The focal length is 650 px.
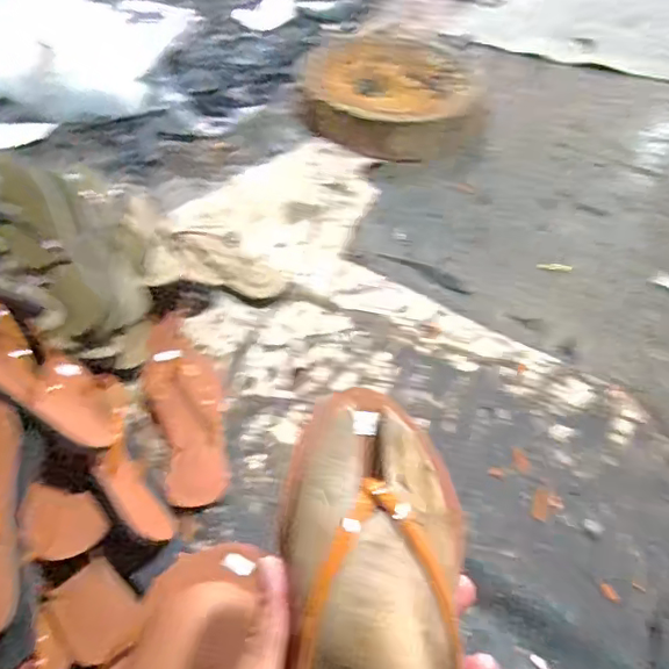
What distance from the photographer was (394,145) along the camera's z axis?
4.033 feet

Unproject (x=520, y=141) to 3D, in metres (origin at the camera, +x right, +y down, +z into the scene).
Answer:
(0.351, -0.364, 1.214)

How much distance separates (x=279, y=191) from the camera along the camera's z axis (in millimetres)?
1117

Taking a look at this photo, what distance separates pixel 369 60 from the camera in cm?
133.1

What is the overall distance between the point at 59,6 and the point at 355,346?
1.07 meters

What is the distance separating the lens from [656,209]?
109.5 cm

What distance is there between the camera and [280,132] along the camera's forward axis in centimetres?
128.5

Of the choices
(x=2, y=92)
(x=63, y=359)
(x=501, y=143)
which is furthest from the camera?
(x=2, y=92)

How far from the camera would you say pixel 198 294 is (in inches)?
36.31

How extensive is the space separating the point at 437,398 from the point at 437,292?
0.20m

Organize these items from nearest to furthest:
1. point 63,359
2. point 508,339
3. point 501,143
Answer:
1. point 63,359
2. point 508,339
3. point 501,143

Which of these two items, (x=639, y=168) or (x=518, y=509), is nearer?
(x=518, y=509)

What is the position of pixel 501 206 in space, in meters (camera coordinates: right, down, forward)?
(0.287, -0.221, 1.110)

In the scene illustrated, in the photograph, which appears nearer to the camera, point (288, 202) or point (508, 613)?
point (508, 613)

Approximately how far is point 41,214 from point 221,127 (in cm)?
64.3

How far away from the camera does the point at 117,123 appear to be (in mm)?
1341

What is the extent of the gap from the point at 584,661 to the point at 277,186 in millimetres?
841

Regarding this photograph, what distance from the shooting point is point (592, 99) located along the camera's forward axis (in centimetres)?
128.0

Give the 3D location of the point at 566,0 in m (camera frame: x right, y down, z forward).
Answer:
(0.581, -0.837, 1.618)

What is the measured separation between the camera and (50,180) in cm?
77.7

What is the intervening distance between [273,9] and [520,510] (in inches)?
61.90

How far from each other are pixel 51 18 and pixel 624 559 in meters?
1.46

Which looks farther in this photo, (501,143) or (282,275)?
(501,143)
